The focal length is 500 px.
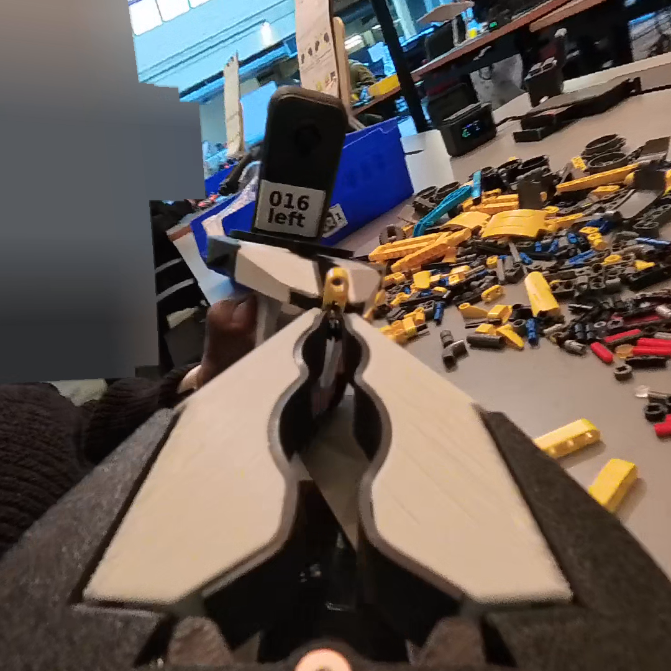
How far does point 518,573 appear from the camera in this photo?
65 millimetres

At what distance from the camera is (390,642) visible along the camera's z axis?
17.3 centimetres

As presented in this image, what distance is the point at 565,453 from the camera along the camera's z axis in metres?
0.206

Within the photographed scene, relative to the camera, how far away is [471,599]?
62mm

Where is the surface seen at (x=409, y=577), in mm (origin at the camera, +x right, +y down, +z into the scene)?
(10, 33, 67)

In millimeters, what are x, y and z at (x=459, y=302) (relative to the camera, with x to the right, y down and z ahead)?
(90, -22, 363)

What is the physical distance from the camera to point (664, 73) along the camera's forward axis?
67.3 cm

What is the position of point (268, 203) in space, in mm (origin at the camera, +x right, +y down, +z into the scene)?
(-40, -78, 306)

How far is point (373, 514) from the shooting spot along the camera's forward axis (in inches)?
2.91

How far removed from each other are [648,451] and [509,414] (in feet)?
0.212

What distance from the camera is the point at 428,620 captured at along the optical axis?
0.068 m

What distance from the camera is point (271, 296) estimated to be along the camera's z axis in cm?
18.7

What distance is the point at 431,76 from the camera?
10.787 ft
